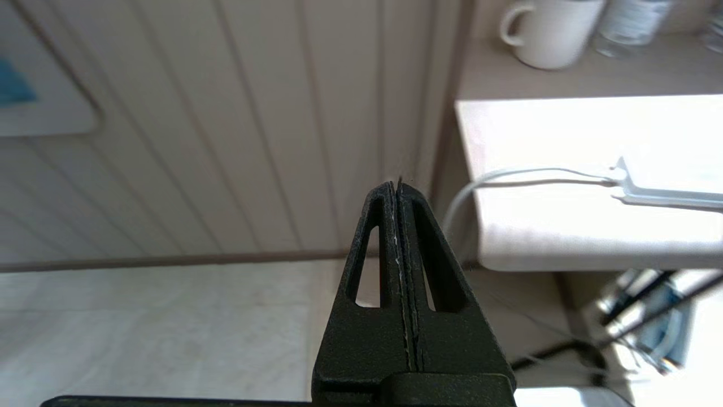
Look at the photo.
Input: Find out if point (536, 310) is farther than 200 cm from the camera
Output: no
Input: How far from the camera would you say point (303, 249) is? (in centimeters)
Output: 110.1 cm
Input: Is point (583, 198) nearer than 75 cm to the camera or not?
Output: yes
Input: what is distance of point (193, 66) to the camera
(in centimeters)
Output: 61.5 cm
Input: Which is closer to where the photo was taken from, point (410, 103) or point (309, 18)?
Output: point (309, 18)
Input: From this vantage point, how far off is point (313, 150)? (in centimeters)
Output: 78.2 cm
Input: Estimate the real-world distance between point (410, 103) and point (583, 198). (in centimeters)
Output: 38.6 cm
